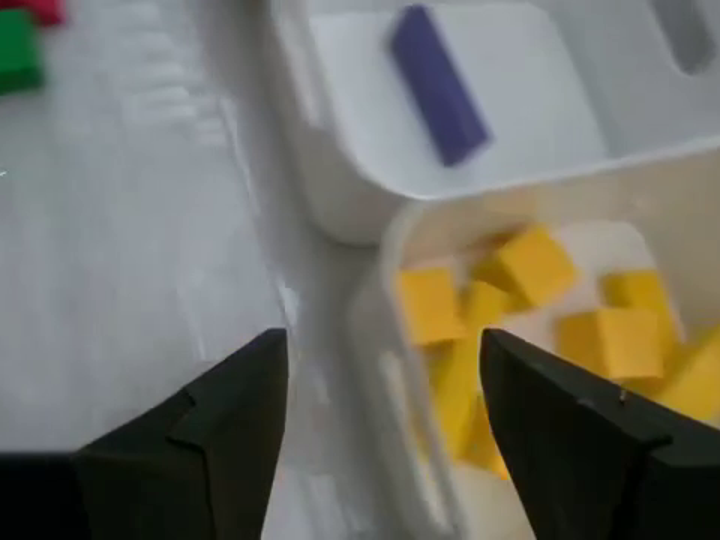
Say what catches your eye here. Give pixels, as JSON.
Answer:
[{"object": "yellow-block bin", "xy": [693, 165]}]

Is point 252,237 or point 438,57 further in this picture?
point 438,57

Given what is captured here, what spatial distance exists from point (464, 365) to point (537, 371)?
116 millimetres

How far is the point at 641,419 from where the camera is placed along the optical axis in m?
0.07

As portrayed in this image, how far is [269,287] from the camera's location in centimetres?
21.1

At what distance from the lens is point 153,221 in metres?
0.20

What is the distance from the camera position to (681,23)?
24.2 centimetres

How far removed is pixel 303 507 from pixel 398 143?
0.564 feet

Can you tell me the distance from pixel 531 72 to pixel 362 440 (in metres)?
0.22

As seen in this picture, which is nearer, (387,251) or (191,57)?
(387,251)

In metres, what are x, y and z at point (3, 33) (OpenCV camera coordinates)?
(-0.147, -0.098, 0.189)

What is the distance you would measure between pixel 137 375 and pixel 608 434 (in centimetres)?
17.2

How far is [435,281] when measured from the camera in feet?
0.64

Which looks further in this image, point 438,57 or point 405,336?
point 438,57

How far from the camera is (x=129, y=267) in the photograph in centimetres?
19.5

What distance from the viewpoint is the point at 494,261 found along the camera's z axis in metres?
0.22

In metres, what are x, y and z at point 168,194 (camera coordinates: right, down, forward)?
(-0.084, -0.033, 0.208)

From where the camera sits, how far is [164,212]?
205 mm
